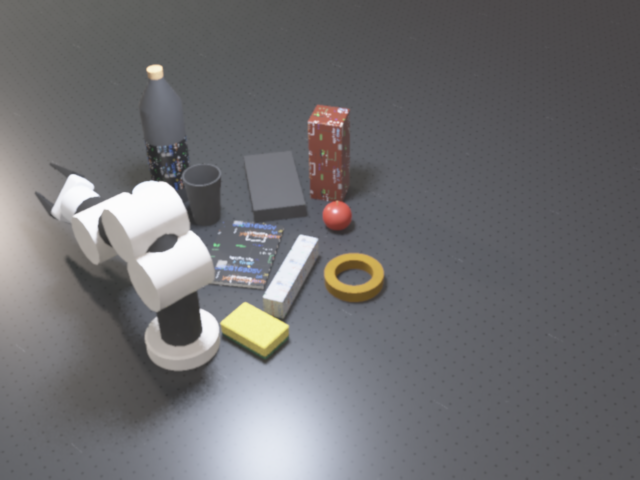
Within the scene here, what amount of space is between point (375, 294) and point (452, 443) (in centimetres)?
36.5

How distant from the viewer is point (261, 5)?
2.688m

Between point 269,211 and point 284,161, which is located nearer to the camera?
point 269,211

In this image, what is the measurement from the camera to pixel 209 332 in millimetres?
1548

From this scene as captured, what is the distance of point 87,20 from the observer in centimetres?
263.0

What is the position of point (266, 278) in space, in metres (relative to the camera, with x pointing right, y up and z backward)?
(-0.105, -0.075, -1.694)

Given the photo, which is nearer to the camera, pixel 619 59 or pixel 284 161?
pixel 284 161

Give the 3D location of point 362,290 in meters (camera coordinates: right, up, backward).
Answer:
(0.081, -0.096, -1.641)

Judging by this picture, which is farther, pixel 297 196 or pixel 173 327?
pixel 297 196

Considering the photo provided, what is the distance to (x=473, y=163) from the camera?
200.2cm

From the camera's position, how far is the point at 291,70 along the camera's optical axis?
2.362m

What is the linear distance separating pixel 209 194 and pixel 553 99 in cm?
96.9

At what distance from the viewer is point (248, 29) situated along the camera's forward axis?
2561mm

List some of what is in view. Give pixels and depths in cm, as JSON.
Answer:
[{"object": "bottle", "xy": [164, 132], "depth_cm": 178.0}, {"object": "sponge", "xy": [255, 330], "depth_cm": 155.6}]

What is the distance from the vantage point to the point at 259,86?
2.298 metres

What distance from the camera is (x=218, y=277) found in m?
1.699

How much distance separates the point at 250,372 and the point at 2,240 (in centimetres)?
66.3

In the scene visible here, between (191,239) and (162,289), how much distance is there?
101 mm
